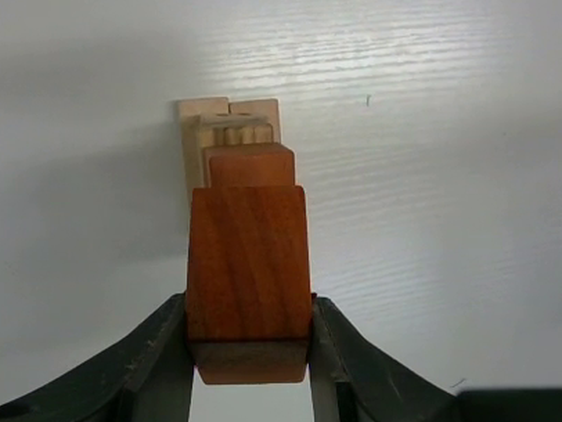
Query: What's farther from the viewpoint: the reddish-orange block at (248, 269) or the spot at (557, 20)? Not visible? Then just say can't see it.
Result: The spot at (557, 20)
